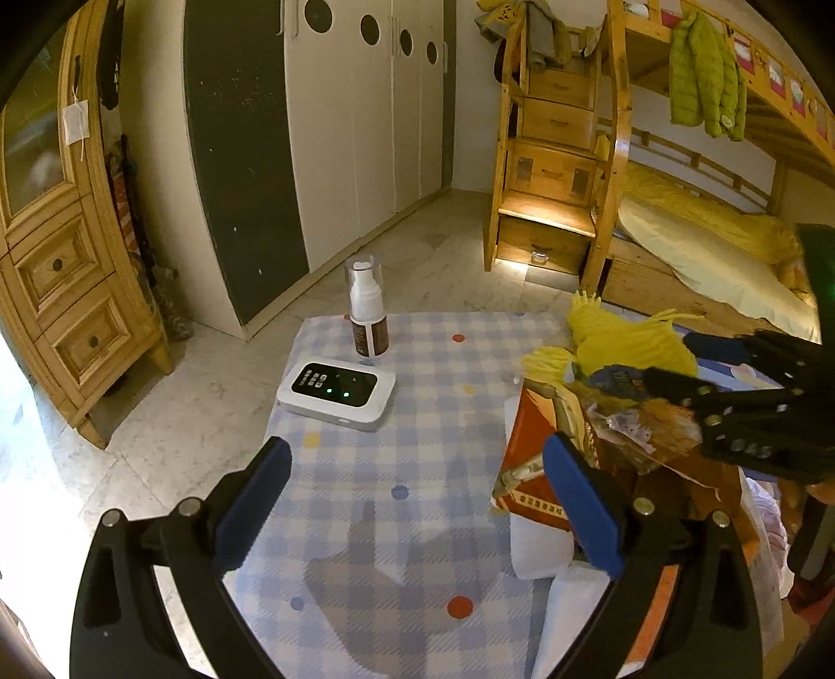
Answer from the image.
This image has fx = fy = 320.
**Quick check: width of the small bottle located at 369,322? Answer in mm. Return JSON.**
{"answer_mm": 29}

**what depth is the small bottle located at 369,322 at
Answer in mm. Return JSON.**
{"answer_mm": 281}

